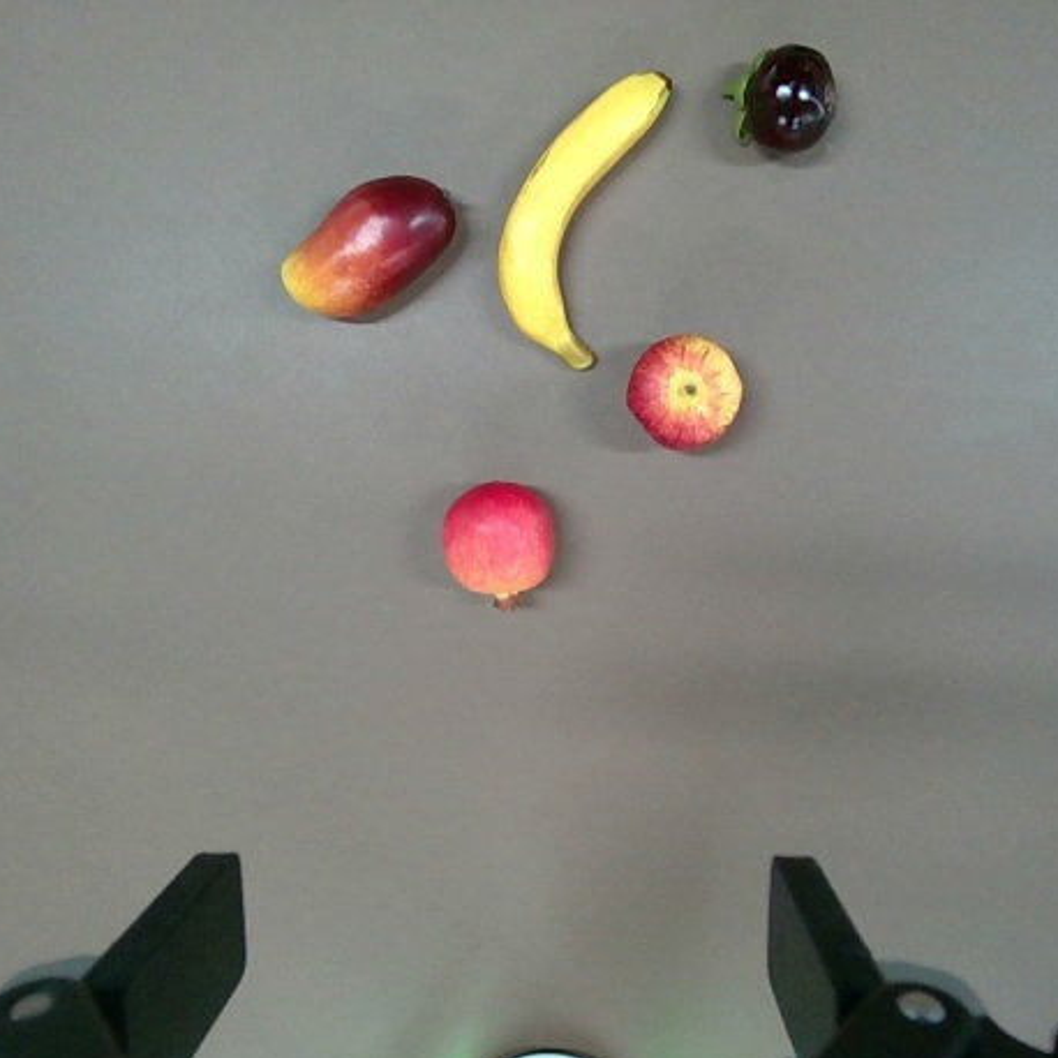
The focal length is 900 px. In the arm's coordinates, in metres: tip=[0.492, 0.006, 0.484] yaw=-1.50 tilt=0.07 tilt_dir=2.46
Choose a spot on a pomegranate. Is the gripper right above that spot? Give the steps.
Pomegranate: at (500, 541)
Where the gripper would land: (580, 555)
Gap right in the picture: about -0.050 m
Gap up in the picture: about 0.019 m
Picture right, in the arm's axes = (cos(yaw), sin(yaw)) = (cos(-1.50), sin(-1.50)) = (0.071, -0.997)
Picture up, in the arm's axes = (-sin(yaw), cos(yaw)) = (0.997, 0.071)
Move = gap right * picture right + gap up * picture up = -0.050 * (0.071, -0.997) + 0.019 * (0.997, 0.071) = (0.015, 0.051) m
Goal = tip + move = (0.492, 0.006) + (0.015, 0.051) = (0.507, 0.057) m
Length of the move = sqrt(0.015^2 + 0.051^2) = 0.053 m
Lined up (within 0.02 m)? 0.053 >= 0.02, so no
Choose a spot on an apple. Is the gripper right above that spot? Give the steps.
Apple: at (684, 393)
Where the gripper would land: (580, 555)
Gap right in the picture: about 0.069 m
Gap up in the picture: about 0.111 m
Picture right, in the arm's axes = (cos(yaw), sin(yaw)) = (cos(-1.50), sin(-1.50)) = (0.071, -0.997)
Picture up, in the arm's axes = (-sin(yaw), cos(yaw)) = (0.997, 0.071)
Move = gap right * picture right + gap up * picture up = 0.069 * (0.071, -0.997) + 0.111 * (0.997, 0.071) = (0.116, -0.061) m
Goal = tip + move = (0.492, 0.006) + (0.116, -0.061) = (0.608, -0.055) m
Length of the move = sqrt(0.116^2 + (-0.061)^2) = 0.131 m
Lined up (within 0.02 m)? 0.131 >= 0.02, so no
